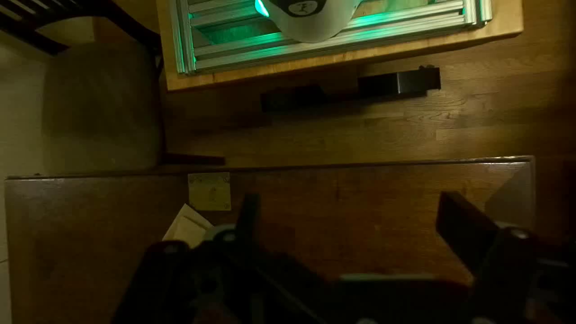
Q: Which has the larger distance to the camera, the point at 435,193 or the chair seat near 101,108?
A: The chair seat near 101,108.
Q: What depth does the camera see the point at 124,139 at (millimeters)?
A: About 986 mm.
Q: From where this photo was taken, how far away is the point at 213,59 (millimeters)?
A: About 598 mm.
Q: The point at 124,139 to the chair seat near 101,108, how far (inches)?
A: About 5.1 in.
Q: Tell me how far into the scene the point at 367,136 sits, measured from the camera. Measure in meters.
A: About 1.276 m.
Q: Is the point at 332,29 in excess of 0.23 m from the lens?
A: Yes.
